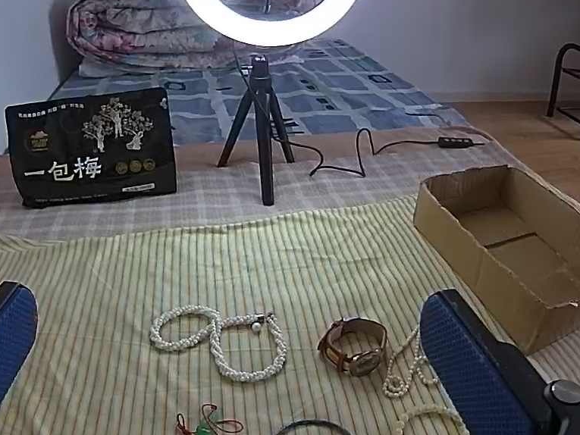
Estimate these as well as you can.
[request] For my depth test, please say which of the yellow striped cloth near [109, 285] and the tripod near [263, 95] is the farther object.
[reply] the tripod
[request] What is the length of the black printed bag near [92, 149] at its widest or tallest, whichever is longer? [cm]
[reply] 23.4 cm
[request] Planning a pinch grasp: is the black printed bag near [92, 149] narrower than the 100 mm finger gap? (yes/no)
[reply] no
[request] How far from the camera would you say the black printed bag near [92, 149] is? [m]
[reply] 0.631 m
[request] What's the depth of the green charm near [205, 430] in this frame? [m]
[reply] 0.319 m
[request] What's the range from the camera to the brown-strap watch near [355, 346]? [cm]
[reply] 39.1 cm
